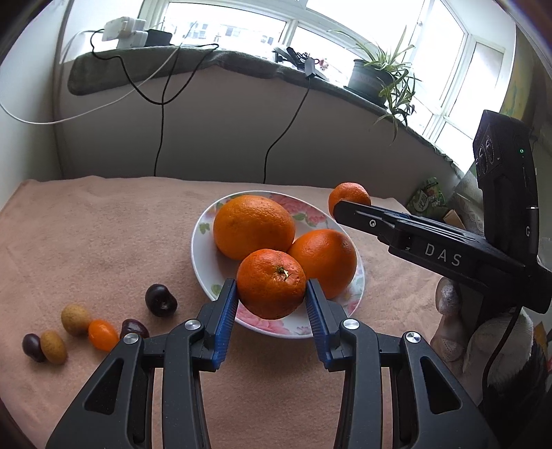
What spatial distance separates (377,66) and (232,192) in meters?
0.494

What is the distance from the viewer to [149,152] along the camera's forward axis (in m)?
0.349

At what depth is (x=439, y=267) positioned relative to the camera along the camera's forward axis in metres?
0.074

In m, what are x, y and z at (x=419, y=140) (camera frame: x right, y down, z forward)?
(0.489, -0.299, 0.535)

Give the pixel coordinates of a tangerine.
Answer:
[272, 283]

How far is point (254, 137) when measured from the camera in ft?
1.325

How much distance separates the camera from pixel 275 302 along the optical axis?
10.3cm

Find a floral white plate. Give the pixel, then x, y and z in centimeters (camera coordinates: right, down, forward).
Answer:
(202, 242), at (-6.3, 1.1, 18.4)

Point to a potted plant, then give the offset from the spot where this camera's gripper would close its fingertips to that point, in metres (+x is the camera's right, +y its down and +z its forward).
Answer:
(371, 78), offset (0.263, -0.436, 0.279)

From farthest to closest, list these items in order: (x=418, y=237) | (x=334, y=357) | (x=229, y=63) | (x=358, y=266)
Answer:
(x=229, y=63) > (x=358, y=266) > (x=418, y=237) > (x=334, y=357)

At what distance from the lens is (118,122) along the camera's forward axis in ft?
0.934

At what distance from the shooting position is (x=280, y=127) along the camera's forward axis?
40.5 cm

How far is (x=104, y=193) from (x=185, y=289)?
18.0 centimetres

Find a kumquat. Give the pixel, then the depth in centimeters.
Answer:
(102, 333), 10.4 centimeters

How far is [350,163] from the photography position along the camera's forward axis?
53.4 centimetres

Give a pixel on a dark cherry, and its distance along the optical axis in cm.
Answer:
[160,299], 13.9 cm

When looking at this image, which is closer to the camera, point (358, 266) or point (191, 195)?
point (358, 266)

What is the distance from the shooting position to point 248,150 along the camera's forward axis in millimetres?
420

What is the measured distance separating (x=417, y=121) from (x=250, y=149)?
1.835 metres

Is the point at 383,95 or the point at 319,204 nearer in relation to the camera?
the point at 319,204

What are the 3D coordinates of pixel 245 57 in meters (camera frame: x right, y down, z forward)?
(-0.047, -0.313, 0.289)

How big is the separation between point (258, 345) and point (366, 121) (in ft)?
1.750
